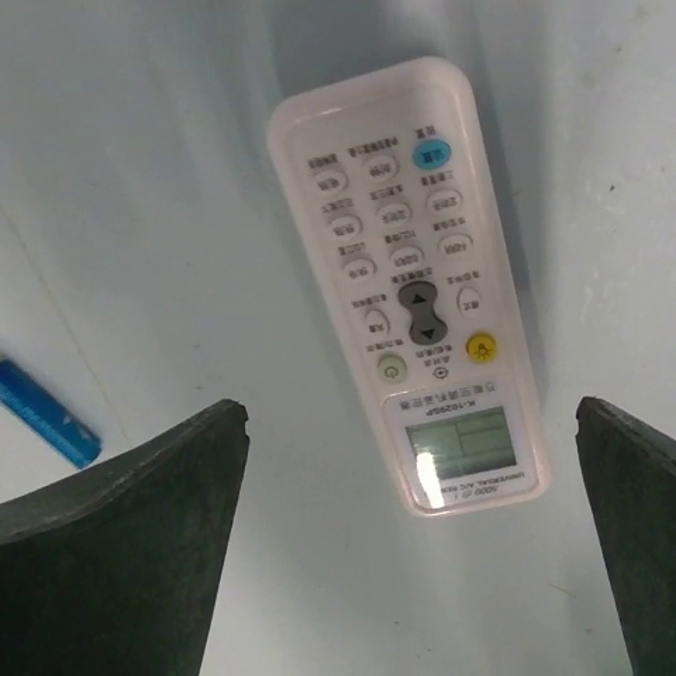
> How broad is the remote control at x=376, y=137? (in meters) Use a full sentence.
The remote control at x=376, y=137 has a width of 0.049 m.
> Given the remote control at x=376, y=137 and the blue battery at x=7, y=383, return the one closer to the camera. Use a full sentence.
Looking at the remote control at x=376, y=137 and the blue battery at x=7, y=383, the camera sits closer to the remote control.
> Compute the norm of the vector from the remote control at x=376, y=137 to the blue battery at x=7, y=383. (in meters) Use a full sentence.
Taking depth into account, the remote control at x=376, y=137 and the blue battery at x=7, y=383 are 0.144 m apart.
